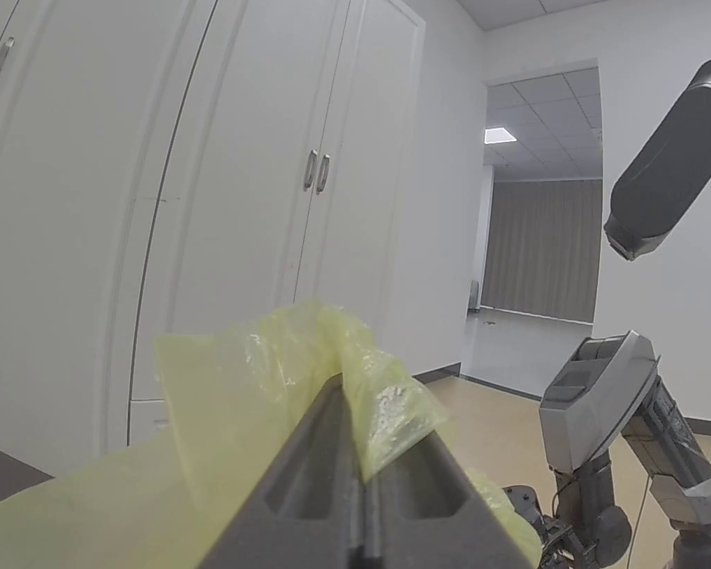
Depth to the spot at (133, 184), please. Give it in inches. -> 25.4 in.
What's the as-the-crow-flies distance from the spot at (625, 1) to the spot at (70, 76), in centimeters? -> Roughly 320.6 cm.
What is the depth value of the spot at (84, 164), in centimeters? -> Somewhere near 56.8 cm.
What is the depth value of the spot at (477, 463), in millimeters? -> Estimated at 1558 mm.
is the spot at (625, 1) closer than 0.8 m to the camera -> no
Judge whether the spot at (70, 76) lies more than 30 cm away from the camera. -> yes
